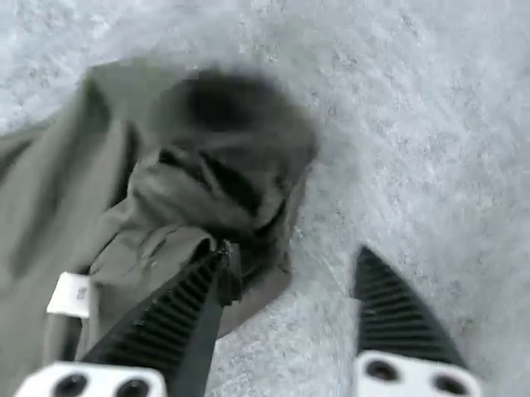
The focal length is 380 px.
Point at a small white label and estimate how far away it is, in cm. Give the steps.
Pixel: (70, 298)
Edges: (68, 315), (74, 274)
Apparent size = sqrt((74 - 68)^2 + (315 - 274)^2) = 41 px
Actual size ≈ 1.8 cm
Depth = focal length * actual size / apparent size = 380 * 1.8 / 41 = 16.7 cm
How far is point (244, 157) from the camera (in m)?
0.183
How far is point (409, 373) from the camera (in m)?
0.074
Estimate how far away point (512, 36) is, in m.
0.218
